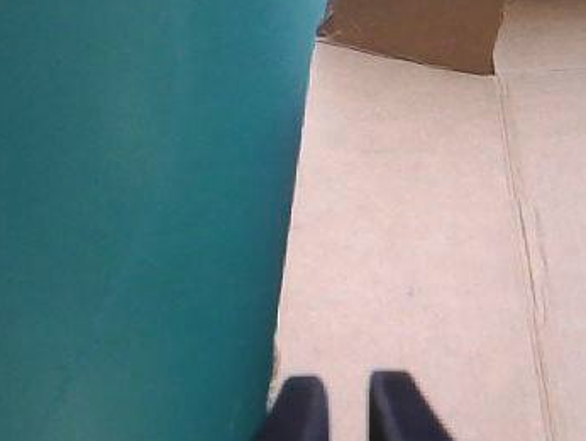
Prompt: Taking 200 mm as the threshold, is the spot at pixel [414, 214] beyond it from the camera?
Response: yep

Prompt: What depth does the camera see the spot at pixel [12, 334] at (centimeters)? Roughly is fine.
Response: 34

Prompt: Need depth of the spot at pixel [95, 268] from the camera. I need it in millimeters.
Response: 358

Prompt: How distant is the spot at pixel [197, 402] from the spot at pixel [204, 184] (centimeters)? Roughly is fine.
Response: 12

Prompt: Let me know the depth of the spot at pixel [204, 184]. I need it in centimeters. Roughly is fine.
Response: 39

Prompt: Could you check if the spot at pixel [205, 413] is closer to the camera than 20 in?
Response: yep

